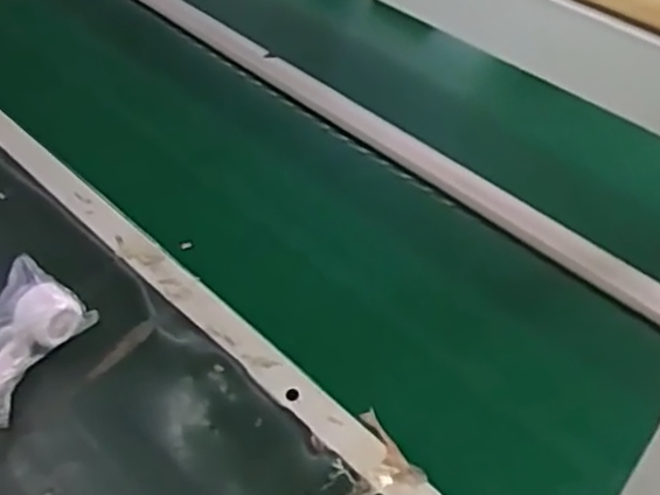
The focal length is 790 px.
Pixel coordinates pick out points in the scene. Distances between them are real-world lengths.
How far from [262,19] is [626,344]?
3.390 ft

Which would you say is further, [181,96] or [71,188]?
[181,96]

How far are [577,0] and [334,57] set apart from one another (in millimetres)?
1273

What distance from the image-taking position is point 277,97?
1108 millimetres

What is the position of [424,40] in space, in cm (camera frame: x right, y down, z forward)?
(17.0, -37.2, 142.6)

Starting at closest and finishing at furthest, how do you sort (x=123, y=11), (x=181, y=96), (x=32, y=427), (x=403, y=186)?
1. (x=32, y=427)
2. (x=403, y=186)
3. (x=181, y=96)
4. (x=123, y=11)

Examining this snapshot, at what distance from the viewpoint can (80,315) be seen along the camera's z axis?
848 mm

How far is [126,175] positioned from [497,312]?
588mm

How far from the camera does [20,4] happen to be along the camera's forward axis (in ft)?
4.959

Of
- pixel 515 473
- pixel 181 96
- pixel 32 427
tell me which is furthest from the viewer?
pixel 181 96

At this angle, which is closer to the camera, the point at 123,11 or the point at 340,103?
the point at 340,103

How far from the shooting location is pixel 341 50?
5.011 feet

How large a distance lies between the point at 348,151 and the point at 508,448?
44.9 cm

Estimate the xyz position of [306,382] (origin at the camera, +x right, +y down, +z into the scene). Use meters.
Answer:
(-0.024, 0.139, 0.816)

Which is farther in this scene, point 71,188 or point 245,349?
point 71,188

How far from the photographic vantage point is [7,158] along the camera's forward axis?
1064 mm

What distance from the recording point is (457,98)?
1450mm

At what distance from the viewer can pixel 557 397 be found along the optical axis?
774 mm

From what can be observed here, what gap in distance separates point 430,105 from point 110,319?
0.820m

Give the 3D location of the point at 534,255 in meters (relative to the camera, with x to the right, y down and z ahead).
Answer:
(0.234, 0.009, 0.913)

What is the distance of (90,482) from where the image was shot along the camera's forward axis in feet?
2.518

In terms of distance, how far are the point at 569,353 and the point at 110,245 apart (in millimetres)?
537

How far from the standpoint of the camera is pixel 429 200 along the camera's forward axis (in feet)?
3.187
